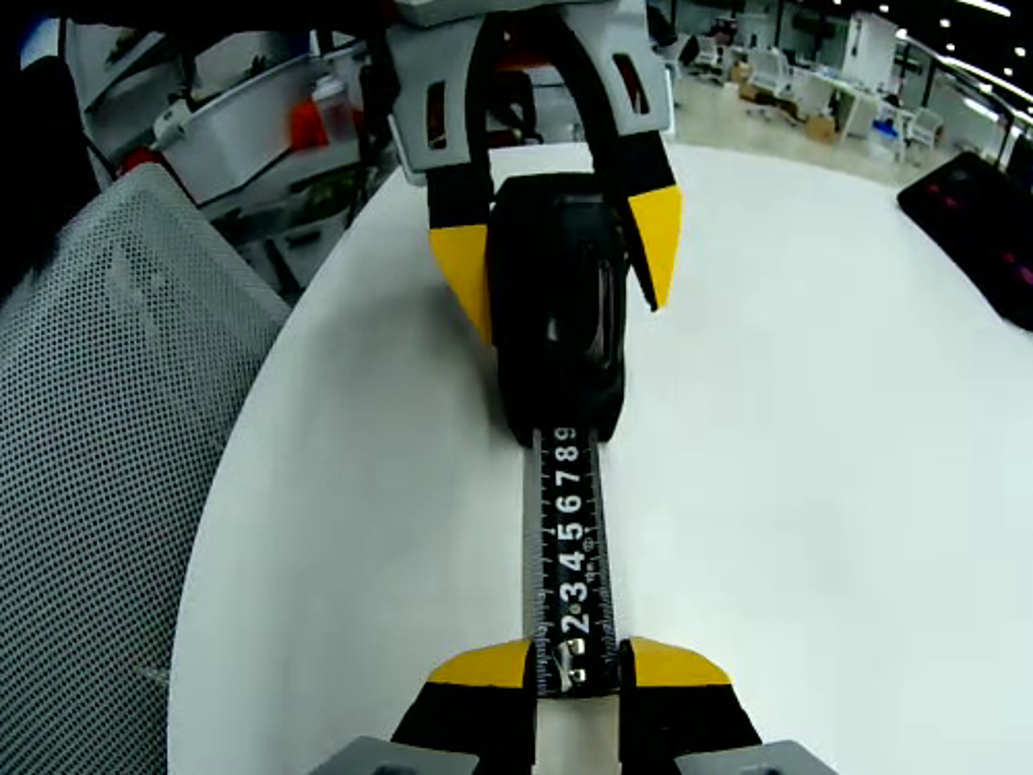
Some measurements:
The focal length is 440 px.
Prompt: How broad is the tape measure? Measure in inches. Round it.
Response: 1 inch, roughly.

